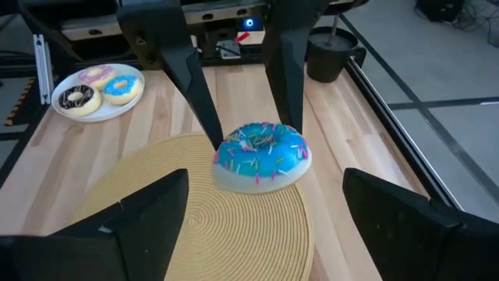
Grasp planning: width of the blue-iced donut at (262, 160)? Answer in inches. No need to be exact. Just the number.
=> 2
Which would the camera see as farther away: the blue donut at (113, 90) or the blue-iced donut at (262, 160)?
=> blue donut
